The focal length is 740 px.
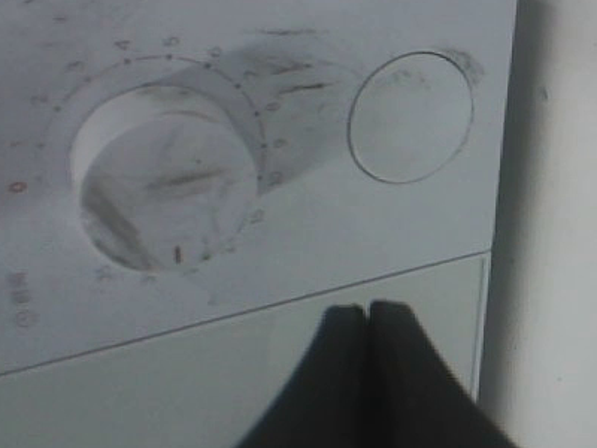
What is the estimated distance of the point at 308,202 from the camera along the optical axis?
0.609 ft

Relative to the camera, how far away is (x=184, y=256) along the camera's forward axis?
162 millimetres

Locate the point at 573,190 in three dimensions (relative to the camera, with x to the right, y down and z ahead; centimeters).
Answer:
(7.6, -0.9, 19.9)

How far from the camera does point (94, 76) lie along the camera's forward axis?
6.09 inches

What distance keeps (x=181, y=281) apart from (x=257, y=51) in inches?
2.32

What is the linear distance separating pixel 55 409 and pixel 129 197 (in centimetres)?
6.7

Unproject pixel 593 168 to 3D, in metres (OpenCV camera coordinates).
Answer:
(0.077, -0.015, 0.190)

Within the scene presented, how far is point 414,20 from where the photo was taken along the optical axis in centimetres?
17.2

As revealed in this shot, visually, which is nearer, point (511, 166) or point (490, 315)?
point (511, 166)

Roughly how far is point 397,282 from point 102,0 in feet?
0.35

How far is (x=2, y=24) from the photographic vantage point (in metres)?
0.14

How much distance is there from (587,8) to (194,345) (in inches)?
5.15

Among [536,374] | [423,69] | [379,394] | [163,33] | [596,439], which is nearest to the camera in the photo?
[379,394]

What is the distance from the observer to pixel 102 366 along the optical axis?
7.41 inches

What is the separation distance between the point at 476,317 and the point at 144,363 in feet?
0.32

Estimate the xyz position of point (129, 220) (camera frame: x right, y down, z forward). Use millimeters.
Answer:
(-34, -1, 154)

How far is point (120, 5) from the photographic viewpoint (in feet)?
0.49

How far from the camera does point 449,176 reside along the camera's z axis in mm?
197

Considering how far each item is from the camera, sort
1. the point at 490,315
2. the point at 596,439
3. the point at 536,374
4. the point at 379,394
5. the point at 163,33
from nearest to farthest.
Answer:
the point at 379,394 → the point at 163,33 → the point at 596,439 → the point at 536,374 → the point at 490,315

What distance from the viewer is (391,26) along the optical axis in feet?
0.56

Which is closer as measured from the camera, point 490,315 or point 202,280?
point 202,280

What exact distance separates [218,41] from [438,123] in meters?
0.06

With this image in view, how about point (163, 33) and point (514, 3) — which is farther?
point (514, 3)
